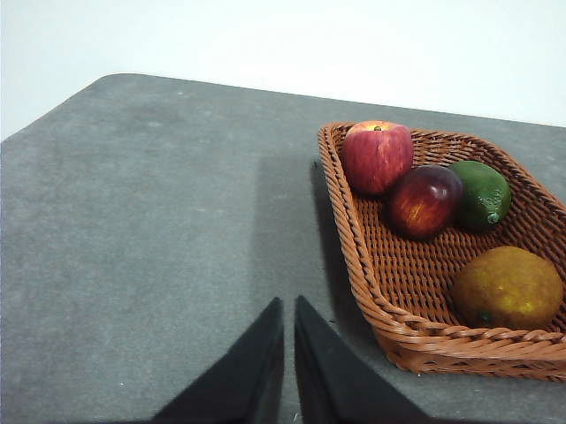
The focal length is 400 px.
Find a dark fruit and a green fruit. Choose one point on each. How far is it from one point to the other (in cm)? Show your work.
Dark fruit: pixel (423, 200), depth ≈ 32.8 cm
Green fruit: pixel (480, 193), depth ≈ 35.1 cm
Offset in the image plane ≈ 5.7 cm
Depth offset = 35.1 - 32.8 = 2.3 cm
Distance = √(offset in the image plane² + depth offset²) = √(5.7² + 2.3²) = 6.1 cm
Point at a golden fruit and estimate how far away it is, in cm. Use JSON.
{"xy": [507, 287], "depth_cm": 25.1}
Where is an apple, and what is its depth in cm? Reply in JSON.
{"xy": [378, 155], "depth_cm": 37.0}
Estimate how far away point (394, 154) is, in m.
0.371
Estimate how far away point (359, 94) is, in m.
0.730
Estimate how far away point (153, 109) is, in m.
0.581
